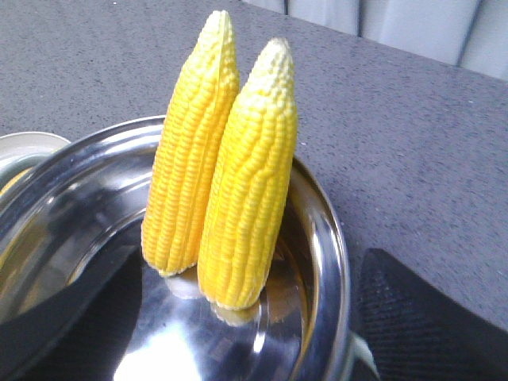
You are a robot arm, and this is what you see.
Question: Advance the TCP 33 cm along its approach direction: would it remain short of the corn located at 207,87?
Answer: No

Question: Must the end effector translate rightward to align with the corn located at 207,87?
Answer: No

